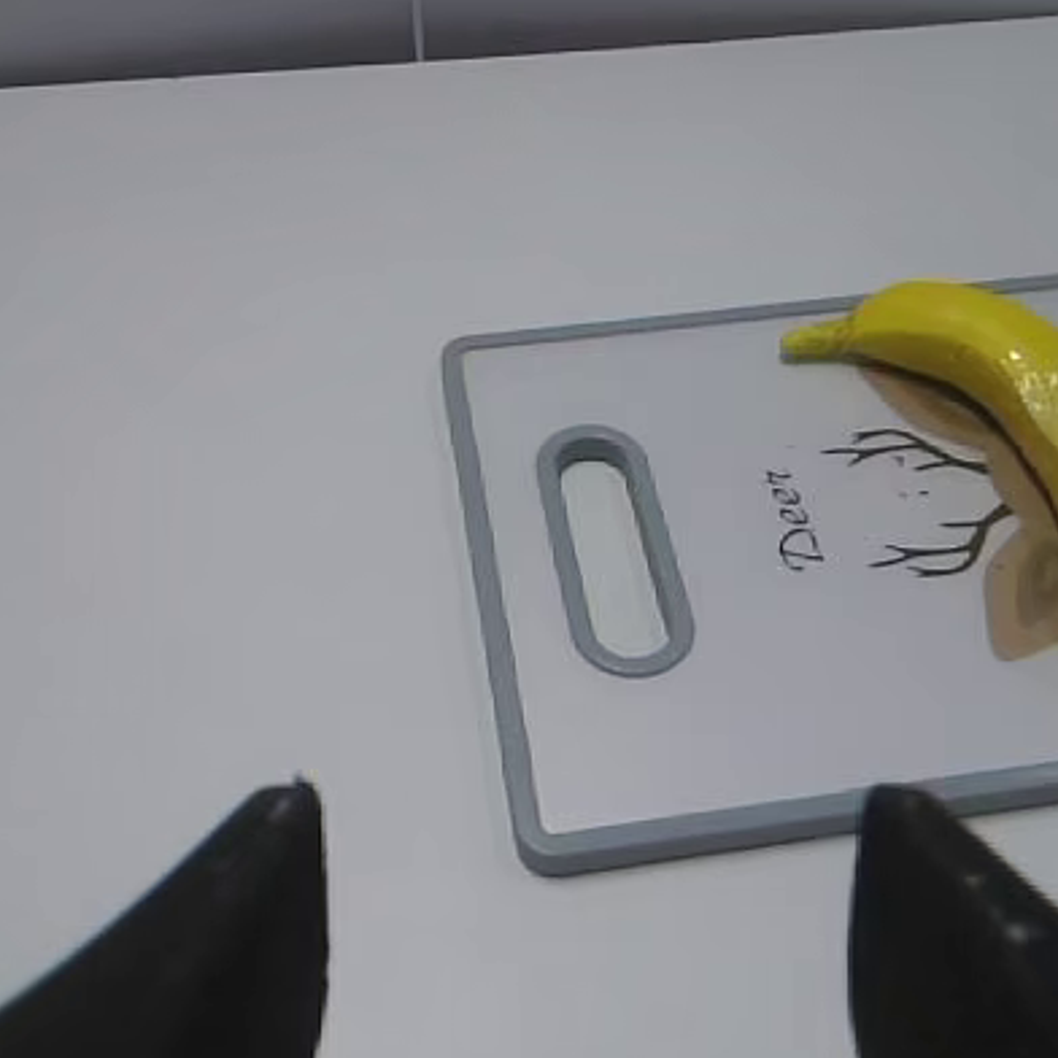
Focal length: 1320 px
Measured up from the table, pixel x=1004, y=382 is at 2.8 cm.
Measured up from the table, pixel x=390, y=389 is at 0.0 cm.
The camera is 34.3 cm above the table.
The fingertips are 23.1 cm off the table.
